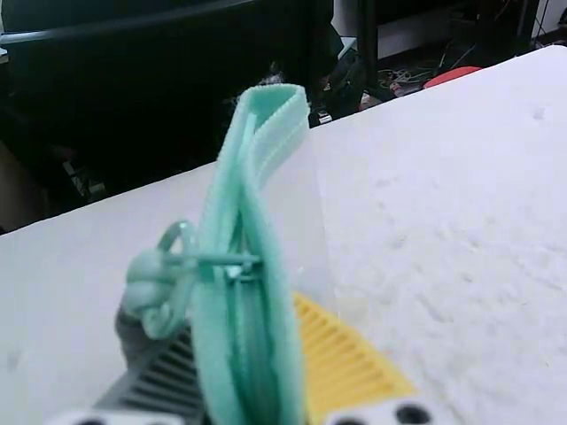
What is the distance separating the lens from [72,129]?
0.66 meters

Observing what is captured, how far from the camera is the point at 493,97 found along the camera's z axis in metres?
0.56

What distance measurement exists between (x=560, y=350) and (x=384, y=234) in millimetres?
160

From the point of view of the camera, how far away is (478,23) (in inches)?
86.19

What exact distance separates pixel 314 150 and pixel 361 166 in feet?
0.23

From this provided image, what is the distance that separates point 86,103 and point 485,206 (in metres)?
0.55

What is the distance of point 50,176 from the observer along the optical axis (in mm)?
1318

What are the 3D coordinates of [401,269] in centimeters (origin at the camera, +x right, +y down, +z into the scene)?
(10.1, 4.9, 34.3)

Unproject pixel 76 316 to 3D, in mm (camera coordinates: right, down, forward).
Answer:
(-182, 91, 354)

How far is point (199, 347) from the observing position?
11.6 centimetres

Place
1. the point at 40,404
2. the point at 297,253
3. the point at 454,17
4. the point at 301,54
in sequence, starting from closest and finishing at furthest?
the point at 40,404, the point at 297,253, the point at 301,54, the point at 454,17

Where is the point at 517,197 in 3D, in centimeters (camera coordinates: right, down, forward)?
(22.9, -1.5, 39.3)

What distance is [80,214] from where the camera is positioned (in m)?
0.48

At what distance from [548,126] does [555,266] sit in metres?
0.24

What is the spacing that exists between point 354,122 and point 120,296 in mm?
374

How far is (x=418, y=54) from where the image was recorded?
7.947ft

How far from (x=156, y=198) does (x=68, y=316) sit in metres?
0.17

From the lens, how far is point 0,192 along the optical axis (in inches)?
41.84

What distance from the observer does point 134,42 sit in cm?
50.9

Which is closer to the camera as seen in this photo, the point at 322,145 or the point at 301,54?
the point at 322,145

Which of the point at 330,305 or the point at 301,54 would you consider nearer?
the point at 330,305

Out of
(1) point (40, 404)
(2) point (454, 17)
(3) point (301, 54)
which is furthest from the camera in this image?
(2) point (454, 17)

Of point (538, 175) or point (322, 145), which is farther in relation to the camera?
point (322, 145)
